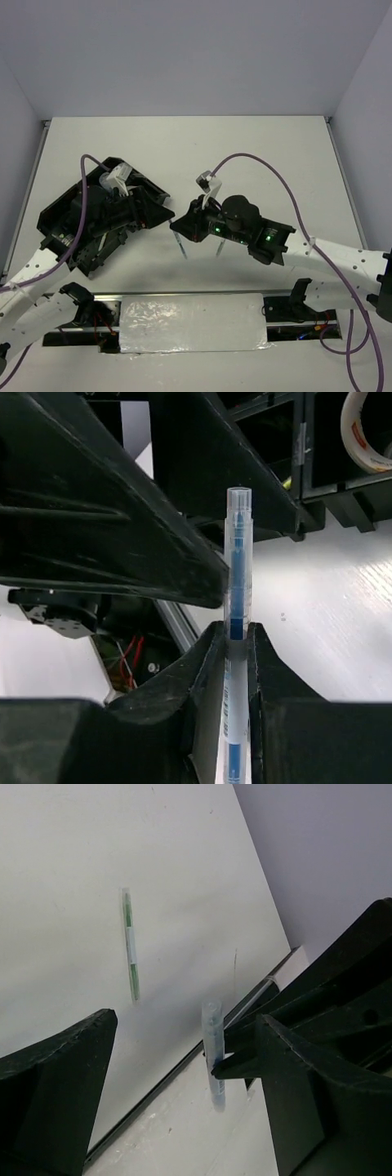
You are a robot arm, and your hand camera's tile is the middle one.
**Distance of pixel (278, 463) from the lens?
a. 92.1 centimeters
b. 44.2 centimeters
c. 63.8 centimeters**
b.

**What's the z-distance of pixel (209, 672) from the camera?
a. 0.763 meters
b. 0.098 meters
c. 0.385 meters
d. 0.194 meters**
b.

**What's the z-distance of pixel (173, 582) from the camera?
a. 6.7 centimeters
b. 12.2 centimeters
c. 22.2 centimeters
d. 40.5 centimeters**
b.

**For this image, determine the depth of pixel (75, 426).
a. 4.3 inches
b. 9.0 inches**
a.

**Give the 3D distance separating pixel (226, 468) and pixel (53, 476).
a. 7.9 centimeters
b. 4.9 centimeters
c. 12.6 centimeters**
a.

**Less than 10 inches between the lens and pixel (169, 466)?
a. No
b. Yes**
b.

